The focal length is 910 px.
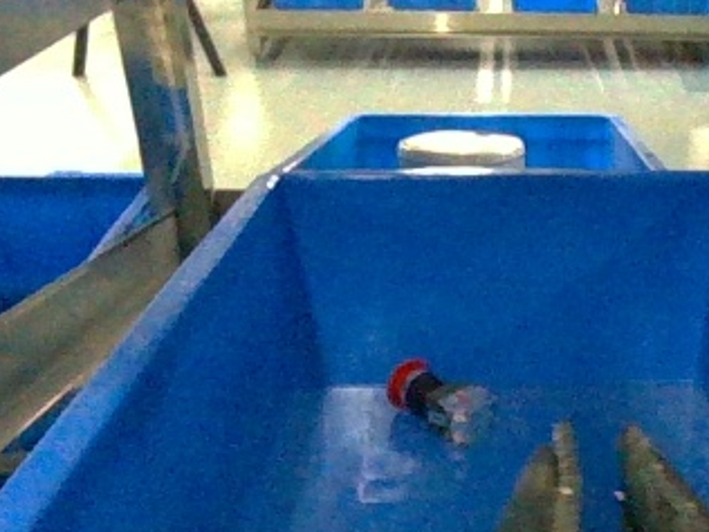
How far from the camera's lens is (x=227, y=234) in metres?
0.55

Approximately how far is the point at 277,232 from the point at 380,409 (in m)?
0.15

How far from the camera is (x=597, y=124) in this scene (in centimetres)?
102.3

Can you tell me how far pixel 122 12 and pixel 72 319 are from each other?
1.189 ft

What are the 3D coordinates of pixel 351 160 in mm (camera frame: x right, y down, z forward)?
(-1, -117, 1023)

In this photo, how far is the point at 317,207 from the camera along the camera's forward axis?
677mm

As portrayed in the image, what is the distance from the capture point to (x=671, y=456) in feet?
1.94

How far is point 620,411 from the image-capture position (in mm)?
650

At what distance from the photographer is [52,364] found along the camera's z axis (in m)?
0.82

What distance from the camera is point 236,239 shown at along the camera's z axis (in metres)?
0.54

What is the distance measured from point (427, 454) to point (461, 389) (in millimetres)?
54

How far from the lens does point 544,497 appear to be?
83mm

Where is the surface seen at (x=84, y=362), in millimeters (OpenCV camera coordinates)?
(-234, 86, 856)

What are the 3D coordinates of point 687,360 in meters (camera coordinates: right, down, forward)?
(0.259, 0.074, 0.678)

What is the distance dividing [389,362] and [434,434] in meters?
0.08

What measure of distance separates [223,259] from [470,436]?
0.737ft

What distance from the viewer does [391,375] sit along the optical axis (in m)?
0.67
